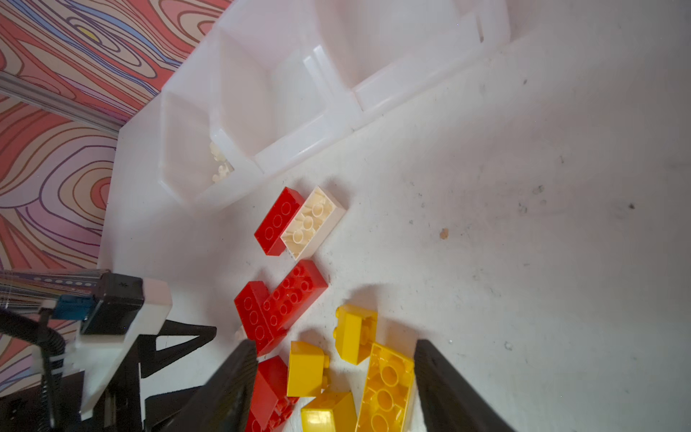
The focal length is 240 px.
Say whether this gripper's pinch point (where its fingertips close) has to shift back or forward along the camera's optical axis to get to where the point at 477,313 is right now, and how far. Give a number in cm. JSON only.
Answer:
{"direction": "forward", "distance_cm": 7.2}

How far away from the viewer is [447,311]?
176mm

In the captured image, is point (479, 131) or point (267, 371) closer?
point (479, 131)

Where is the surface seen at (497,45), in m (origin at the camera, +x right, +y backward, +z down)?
(0.113, -0.164, -0.108)

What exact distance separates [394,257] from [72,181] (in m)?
0.85

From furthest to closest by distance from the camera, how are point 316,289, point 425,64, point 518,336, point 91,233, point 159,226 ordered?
point 91,233, point 159,226, point 316,289, point 425,64, point 518,336

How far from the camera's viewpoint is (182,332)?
0.26 meters

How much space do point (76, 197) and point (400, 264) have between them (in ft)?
2.78

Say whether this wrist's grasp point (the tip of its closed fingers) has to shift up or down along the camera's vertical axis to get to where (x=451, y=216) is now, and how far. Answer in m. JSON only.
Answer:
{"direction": "up", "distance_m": 0.050}

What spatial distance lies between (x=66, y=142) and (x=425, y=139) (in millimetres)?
888

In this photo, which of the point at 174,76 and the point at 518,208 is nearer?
the point at 518,208

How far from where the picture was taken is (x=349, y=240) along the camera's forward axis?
230 mm

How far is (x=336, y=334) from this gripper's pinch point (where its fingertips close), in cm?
11.8

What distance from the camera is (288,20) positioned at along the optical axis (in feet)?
0.93

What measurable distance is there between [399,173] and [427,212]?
4.2cm

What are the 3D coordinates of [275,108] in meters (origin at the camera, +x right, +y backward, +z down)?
(-0.074, -0.317, -0.131)

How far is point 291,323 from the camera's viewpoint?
0.24m

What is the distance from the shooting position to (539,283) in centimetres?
15.2

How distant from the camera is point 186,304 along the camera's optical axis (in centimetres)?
35.9

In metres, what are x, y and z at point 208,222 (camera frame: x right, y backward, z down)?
(-0.183, -0.362, 0.010)

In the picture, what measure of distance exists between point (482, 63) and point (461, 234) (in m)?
0.13

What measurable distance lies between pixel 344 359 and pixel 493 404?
0.10 meters

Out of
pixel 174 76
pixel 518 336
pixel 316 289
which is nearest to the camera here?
pixel 518 336

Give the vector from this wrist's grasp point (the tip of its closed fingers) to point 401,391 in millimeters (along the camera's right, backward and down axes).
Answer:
(49, -70, 61)

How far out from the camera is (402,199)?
0.21m

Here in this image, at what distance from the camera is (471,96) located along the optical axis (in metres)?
0.19

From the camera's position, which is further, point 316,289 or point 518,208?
point 316,289
